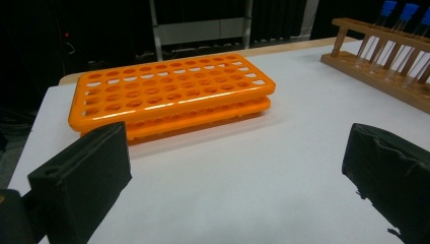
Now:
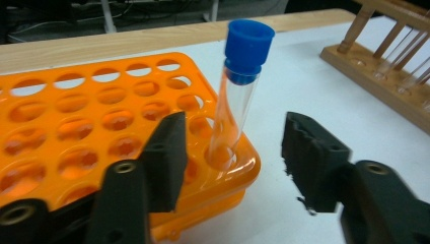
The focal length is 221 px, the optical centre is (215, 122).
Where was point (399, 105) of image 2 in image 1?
[369, 80]
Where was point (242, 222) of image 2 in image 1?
[270, 120]
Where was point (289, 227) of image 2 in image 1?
[294, 123]
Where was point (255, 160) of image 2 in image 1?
[273, 83]
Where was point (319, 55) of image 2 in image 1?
[320, 60]
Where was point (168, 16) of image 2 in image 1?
hidden
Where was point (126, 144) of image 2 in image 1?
[219, 80]
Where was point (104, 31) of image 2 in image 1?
hidden
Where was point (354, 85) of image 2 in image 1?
[342, 74]
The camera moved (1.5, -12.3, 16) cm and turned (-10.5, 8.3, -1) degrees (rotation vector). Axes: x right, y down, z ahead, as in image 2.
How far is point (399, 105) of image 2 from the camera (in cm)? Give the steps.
In image 1: (369, 80)
Lens distortion: small
Corrected for the turn = (369, 80) rotated by (10.5, -8.3, 1) degrees = (333, 44)
Disparity in x = 333 − 399 = -66 px
Pixels from centre = 333 − 215 = 118 px
Depth = (focal length × move right − pixels from centre × move ahead) ÷ disparity = (221 × 1.5 − 118 × 16) ÷ (-66) = (331.5 − 1888) ÷ (-66) = -1556.5 ÷ (-66) = 23.6 cm
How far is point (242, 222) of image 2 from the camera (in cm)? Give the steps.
In image 1: (270, 120)
Lens distortion: small
Corrected for the turn = (270, 120) rotated by (10.5, -8.3, 1) degrees = (238, 80)
Disparity in y = 80 − 222 = -142 px
Pixels from centre = 80 − 122 = -42 px
Depth = (focal length × move down − pixels from centre × move ahead) ÷ disparity = (221 × (-12.3) − (-42) × 16) ÷ (-142) = (-2718.3 − (-672)) ÷ (-142) = -2046.3 ÷ (-142) = 14.4 cm
